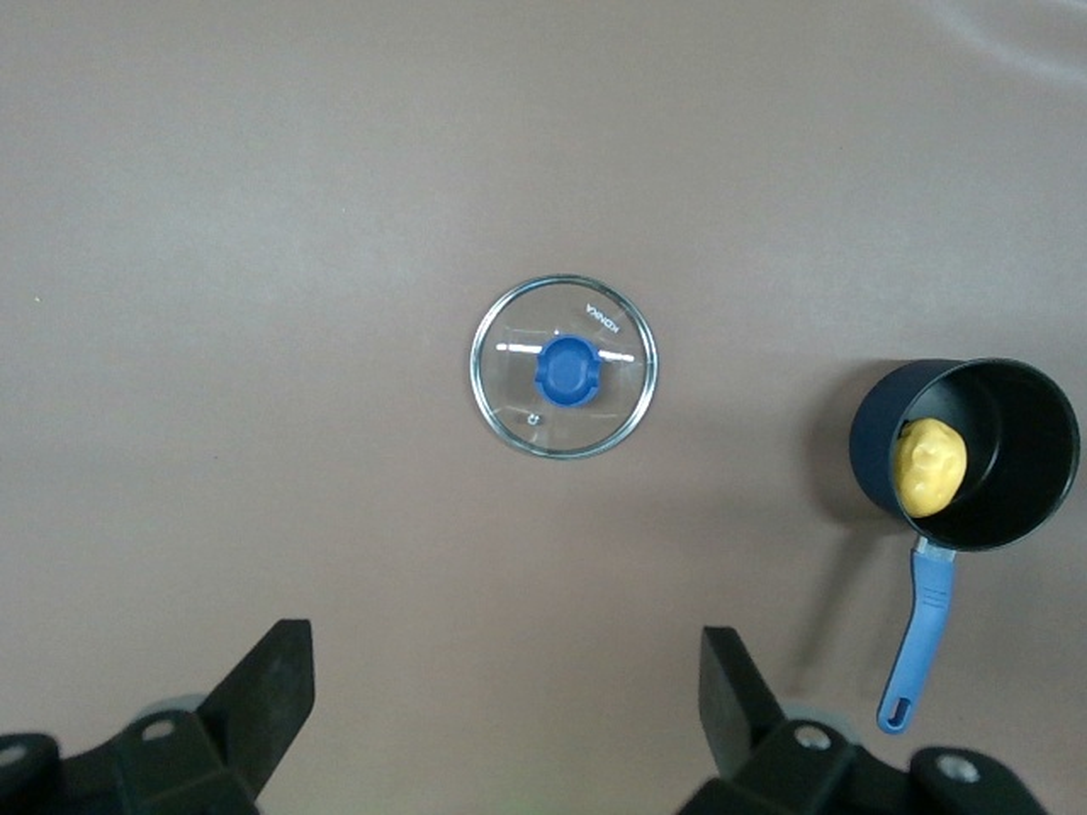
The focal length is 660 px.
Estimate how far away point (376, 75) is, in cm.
57.4
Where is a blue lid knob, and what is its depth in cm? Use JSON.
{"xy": [568, 364], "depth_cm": 56.5}
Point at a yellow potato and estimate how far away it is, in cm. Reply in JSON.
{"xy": [929, 450], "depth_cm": 57.6}
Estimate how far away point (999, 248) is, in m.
0.622
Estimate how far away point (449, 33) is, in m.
0.572
